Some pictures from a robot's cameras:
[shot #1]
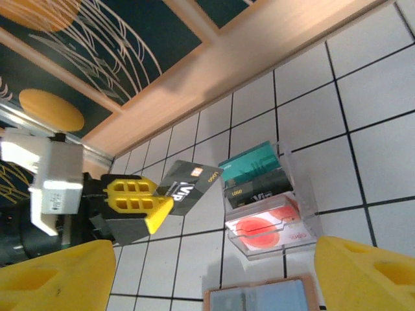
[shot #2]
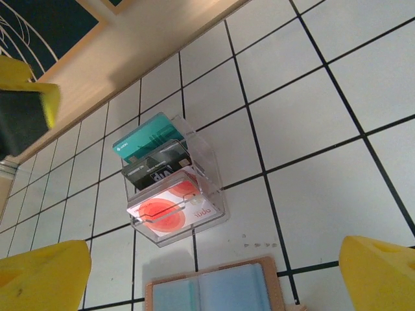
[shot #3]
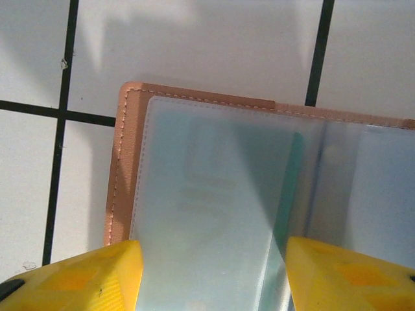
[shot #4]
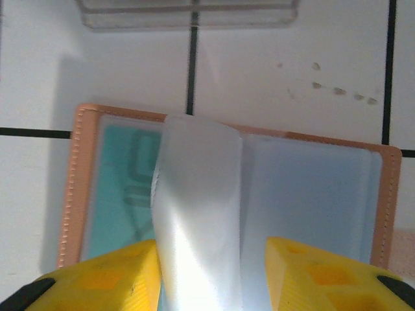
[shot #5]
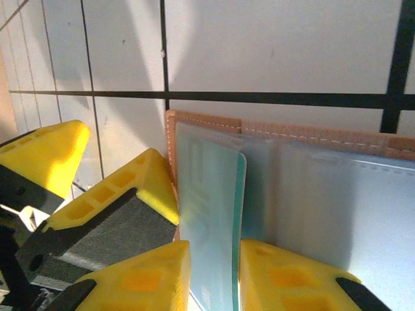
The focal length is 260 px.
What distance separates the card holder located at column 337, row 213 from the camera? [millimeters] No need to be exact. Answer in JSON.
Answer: {"estimate_mm": 74}
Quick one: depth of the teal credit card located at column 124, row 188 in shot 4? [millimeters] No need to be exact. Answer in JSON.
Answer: {"estimate_mm": 120}
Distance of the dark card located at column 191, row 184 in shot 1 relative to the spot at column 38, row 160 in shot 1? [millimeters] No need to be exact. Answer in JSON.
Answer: {"estimate_mm": 131}
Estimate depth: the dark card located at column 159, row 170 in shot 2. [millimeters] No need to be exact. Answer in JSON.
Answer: {"estimate_mm": 298}
